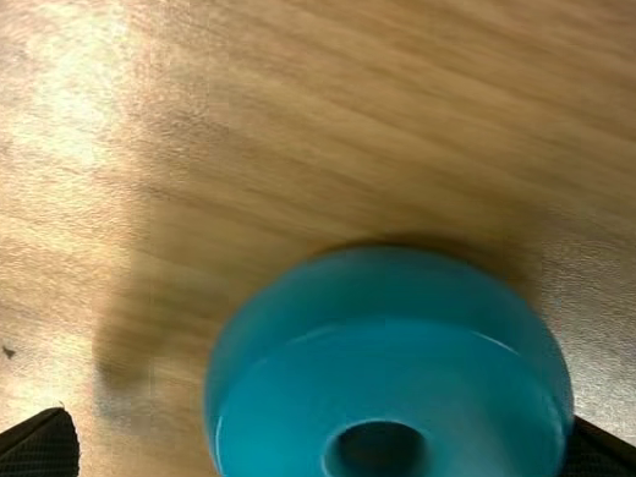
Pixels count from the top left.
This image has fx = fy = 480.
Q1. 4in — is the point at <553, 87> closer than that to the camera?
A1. Yes.

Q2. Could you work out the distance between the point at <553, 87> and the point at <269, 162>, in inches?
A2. Approx. 1.7in.

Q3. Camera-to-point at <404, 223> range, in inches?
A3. Approx. 3.1in.

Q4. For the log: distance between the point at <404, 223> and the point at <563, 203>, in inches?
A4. Approx. 1.0in.

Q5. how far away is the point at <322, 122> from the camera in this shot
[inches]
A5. Approx. 2.9in.

